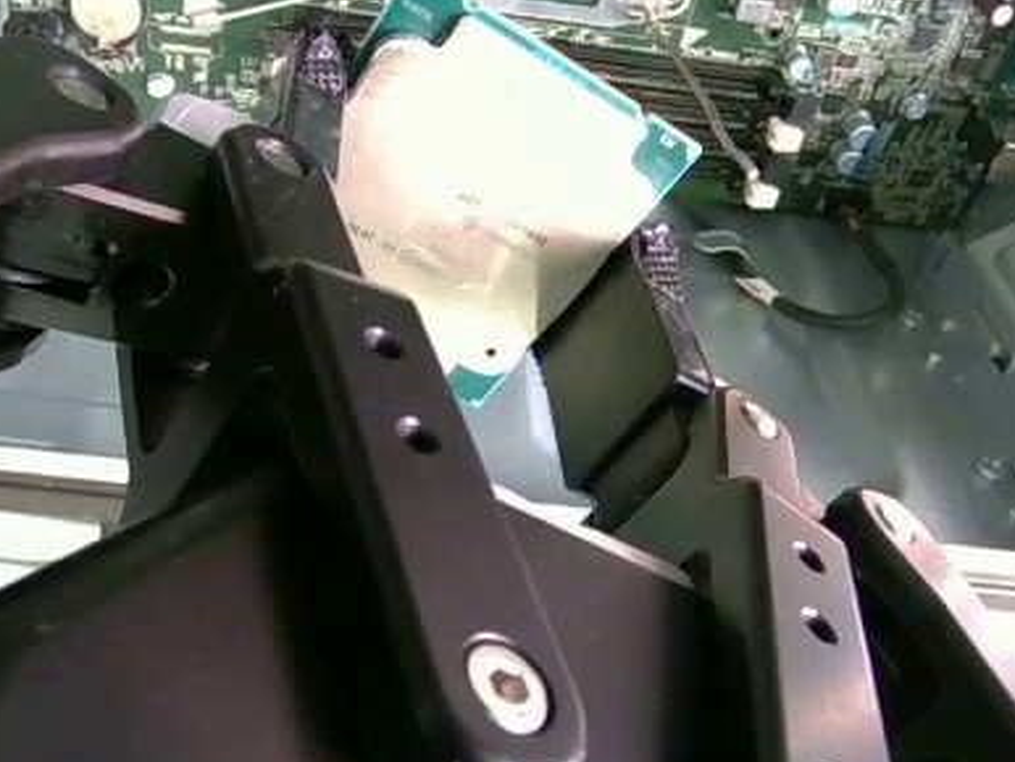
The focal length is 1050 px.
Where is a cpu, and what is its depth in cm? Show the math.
Position in the image: (511, 208)
Edge pixels: (353, 85), (588, 279)
Apparent size = √((588 − 353)² + (279 − 85)²) = 305 px
Physical size ≈ 4.4 cm
Depth = focal length × physical size ÷ apparent size = 1050 × 4.4 ÷ 305 = 15.1 cm
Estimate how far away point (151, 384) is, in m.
0.122
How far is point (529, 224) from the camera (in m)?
0.146
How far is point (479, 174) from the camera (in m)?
0.141
